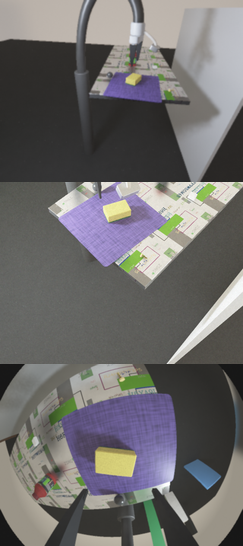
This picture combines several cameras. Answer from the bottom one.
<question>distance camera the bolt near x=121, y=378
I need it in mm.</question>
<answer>137 millimetres, roughly.</answer>
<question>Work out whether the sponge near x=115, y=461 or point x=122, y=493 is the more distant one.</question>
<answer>Point x=122, y=493 sits farther back.</answer>
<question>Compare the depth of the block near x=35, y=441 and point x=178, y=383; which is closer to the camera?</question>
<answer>The block near x=35, y=441, by the look of it.</answer>
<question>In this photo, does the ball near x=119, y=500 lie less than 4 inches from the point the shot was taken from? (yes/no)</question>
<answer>No</answer>
